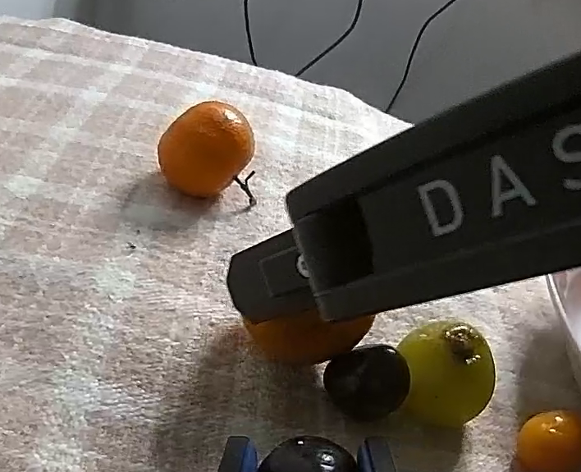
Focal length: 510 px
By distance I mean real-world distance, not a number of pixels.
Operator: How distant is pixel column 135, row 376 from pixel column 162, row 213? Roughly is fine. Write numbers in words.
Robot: seven centimetres
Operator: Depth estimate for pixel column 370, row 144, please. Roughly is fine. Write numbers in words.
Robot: twenty-eight centimetres
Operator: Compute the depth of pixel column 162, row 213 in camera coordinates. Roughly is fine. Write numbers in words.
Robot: eighteen centimetres
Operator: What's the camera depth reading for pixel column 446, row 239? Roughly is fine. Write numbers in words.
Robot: five centimetres
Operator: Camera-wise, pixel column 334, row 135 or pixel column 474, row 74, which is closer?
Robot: pixel column 334, row 135
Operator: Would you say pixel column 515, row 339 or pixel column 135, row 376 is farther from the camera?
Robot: pixel column 515, row 339
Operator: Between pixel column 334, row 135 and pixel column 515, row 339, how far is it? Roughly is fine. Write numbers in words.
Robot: fourteen centimetres
